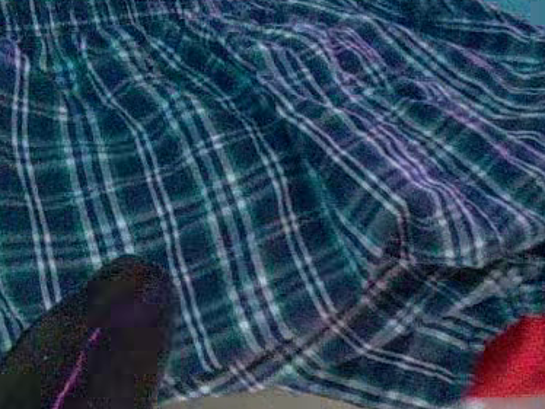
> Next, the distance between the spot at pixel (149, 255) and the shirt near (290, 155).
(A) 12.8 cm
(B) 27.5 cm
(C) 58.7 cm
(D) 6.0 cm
D
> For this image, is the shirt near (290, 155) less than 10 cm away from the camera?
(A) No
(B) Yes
A
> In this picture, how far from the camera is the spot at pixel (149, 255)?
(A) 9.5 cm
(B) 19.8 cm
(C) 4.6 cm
B
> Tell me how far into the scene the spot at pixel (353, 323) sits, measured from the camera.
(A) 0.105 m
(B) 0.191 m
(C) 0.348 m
B
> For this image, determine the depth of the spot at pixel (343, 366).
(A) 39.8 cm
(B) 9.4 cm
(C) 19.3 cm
C
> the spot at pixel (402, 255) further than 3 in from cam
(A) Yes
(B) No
A
